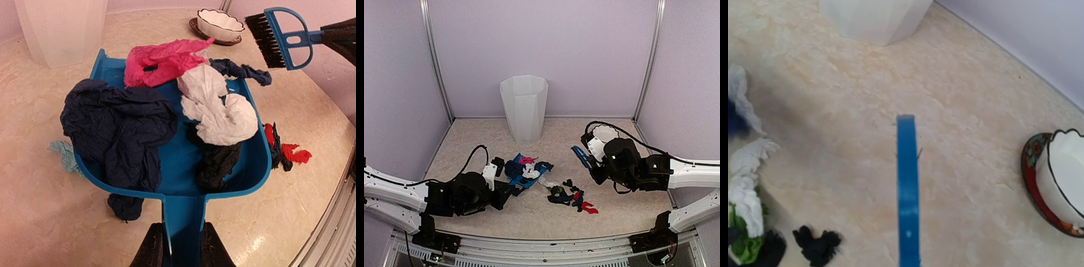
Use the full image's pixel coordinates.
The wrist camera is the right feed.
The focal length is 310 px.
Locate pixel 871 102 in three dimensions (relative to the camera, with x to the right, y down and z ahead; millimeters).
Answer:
(-43, -39, 382)

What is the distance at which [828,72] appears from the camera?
0.385 meters

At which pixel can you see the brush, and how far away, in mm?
(907, 201), 106 mm

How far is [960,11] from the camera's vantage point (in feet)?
1.872

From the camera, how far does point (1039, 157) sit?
39.2cm

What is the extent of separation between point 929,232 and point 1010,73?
0.333 meters

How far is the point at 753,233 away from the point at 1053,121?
1.523 ft

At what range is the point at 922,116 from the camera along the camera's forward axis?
39.5 cm

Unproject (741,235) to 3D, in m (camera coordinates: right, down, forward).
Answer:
(-0.131, 0.081, 0.220)

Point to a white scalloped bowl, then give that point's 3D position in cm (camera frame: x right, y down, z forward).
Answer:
[1074, 183], at (23.8, 7.0, 40.1)

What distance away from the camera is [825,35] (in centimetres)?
42.1

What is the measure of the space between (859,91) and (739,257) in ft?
0.783

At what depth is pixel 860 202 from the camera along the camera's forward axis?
305 millimetres

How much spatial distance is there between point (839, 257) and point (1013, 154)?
0.268 meters

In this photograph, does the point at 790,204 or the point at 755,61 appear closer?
the point at 790,204

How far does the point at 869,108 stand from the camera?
0.374 meters

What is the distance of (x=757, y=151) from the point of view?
289mm

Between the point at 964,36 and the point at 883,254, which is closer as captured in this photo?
the point at 883,254

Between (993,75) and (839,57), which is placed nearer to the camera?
(839,57)
